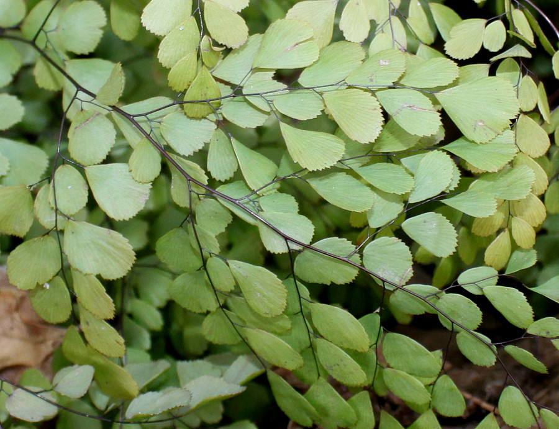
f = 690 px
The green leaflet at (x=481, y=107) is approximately 1.5 cm in width.
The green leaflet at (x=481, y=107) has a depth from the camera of 16.2 cm.
